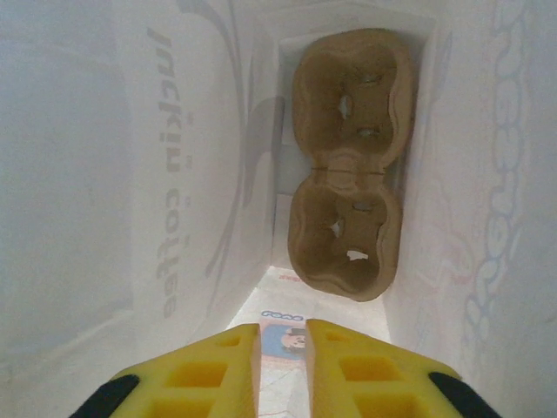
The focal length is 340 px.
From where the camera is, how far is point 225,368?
0.225 feet

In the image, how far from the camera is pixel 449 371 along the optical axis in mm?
64

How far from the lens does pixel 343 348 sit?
7.4 cm

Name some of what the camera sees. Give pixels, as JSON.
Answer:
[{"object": "moulded pulp cup carrier", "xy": [348, 165]}]

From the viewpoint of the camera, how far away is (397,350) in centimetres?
7.2

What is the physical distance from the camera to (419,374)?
63 millimetres

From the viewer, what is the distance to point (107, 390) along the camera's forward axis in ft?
0.196

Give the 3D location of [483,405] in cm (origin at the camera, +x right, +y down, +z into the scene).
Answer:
(3.3, 3.1, 5.4)

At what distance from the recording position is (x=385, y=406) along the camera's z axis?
0.059 m

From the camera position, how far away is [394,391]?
0.193ft
